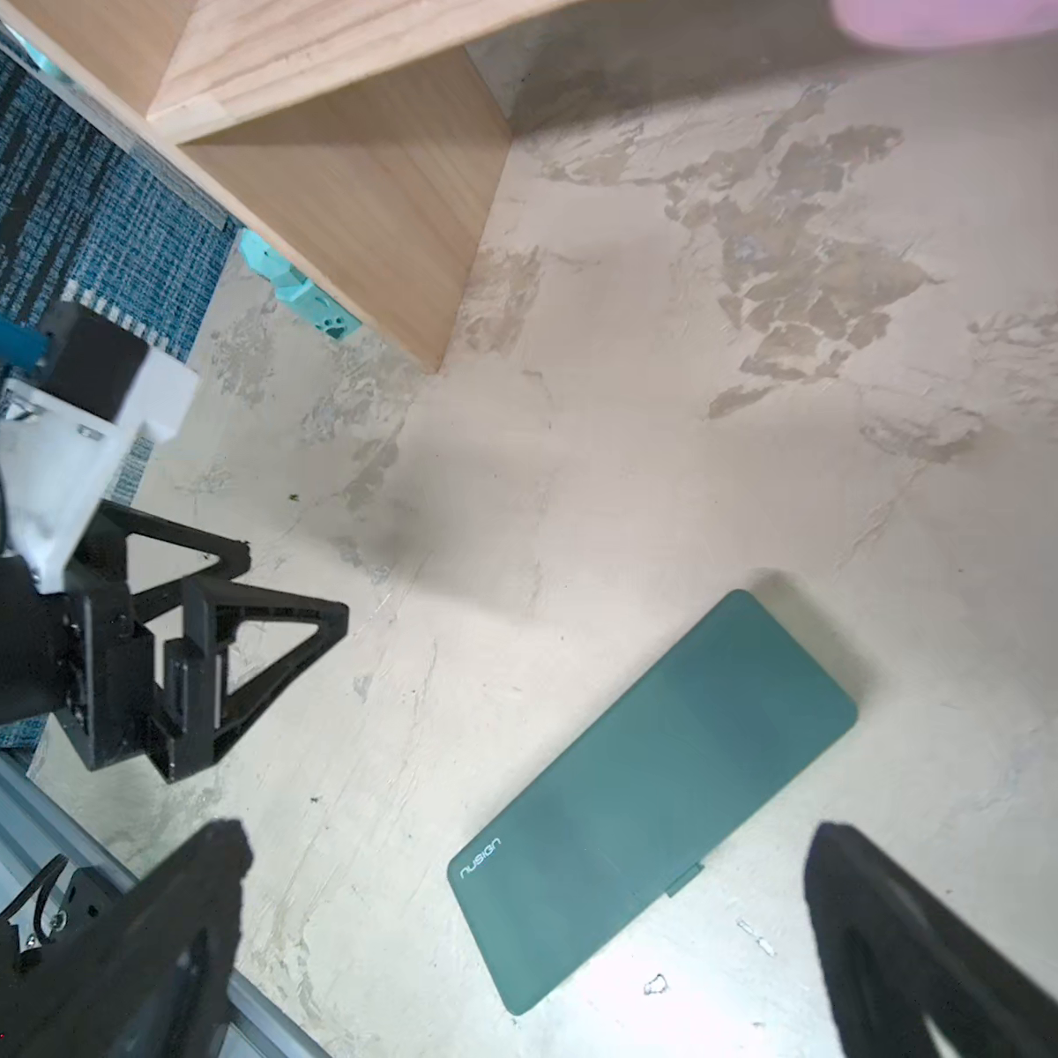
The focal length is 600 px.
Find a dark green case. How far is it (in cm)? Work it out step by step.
Location: (732, 714)
Edges: (482, 952), (801, 648)
Apparent size = √((801 - 482)² + (952 - 648)²) = 441 px
Physical size ≈ 19.7 cm
Depth = focal length × physical size / apparent size = 600 × 19.7 / 441 = 26.8 cm
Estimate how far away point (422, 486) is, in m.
0.415
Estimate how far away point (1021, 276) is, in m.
0.274
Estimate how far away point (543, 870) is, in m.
0.280
